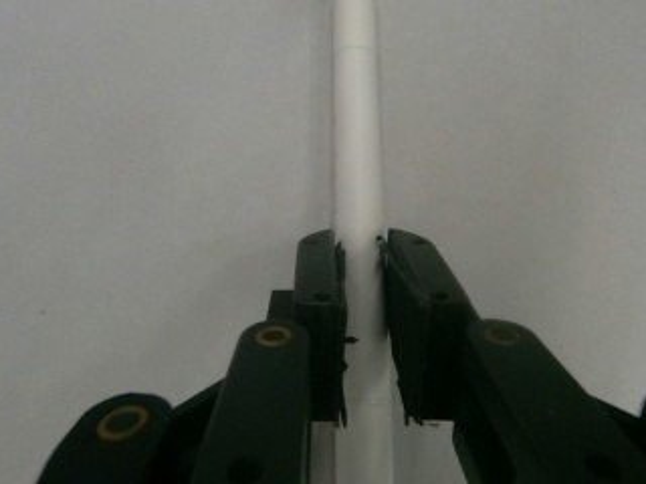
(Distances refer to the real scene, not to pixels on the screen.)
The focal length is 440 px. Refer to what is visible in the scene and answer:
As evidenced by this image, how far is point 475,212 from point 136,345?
97 millimetres

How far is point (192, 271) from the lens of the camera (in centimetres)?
11.3

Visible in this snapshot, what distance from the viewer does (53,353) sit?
0.105 metres

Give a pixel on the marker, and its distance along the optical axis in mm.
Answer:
(358, 122), 114 mm

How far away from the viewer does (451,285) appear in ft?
0.249

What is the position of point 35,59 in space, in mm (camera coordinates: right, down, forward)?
(-82, -52, 122)

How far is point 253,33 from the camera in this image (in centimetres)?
13.1

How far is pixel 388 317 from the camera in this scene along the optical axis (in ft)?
0.307

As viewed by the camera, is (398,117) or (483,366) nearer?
(483,366)

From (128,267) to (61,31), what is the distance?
0.074 metres

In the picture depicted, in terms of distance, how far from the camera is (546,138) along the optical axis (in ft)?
0.437

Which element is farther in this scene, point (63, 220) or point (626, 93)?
point (626, 93)

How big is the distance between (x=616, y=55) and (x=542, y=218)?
65 mm

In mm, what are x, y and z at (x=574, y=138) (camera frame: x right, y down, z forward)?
(77, -32, 134)

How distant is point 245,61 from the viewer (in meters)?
0.129

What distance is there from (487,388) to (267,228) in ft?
0.235

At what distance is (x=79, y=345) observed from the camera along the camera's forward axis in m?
0.106

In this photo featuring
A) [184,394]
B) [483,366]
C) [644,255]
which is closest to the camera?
[483,366]
